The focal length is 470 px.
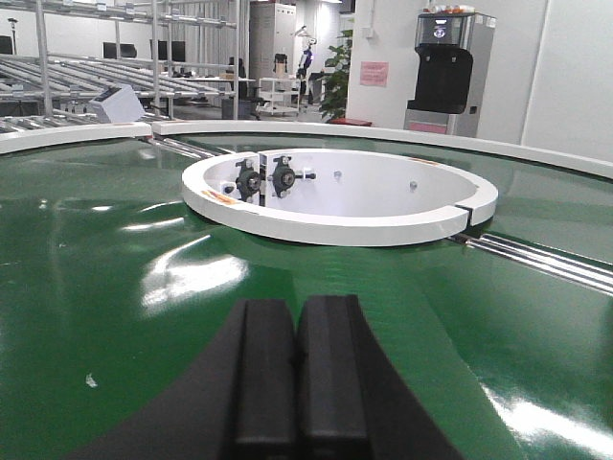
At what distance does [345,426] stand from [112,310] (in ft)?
1.46

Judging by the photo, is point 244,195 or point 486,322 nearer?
point 486,322

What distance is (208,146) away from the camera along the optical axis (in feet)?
4.49

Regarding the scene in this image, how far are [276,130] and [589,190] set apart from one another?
96.4cm

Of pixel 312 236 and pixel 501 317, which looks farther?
pixel 312 236

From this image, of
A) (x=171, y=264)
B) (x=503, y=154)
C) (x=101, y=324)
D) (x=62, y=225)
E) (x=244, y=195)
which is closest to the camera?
(x=101, y=324)

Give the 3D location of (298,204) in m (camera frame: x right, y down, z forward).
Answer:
(-0.004, -0.007, 1.200)

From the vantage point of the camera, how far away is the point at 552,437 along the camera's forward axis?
13.61 inches

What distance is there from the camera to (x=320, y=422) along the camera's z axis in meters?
0.08

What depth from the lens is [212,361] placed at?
0.312 feet

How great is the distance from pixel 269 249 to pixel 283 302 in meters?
0.53

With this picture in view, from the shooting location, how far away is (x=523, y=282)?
603 mm

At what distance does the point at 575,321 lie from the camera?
514mm

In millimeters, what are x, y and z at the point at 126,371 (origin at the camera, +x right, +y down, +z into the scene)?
(-141, 133, 385)

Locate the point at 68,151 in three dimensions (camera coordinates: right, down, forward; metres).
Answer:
(-0.573, -0.137, 1.172)

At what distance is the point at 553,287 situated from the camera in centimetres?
59.3

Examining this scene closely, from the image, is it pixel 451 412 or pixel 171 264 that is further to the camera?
pixel 171 264

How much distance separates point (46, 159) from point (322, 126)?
92.8 cm

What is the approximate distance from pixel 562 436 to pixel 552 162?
3.987 ft

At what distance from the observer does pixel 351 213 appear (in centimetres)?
121.9

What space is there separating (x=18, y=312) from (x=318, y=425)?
474mm

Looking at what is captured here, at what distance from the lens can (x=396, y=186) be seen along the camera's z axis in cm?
117.0

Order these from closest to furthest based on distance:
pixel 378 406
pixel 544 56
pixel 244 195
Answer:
1. pixel 378 406
2. pixel 244 195
3. pixel 544 56
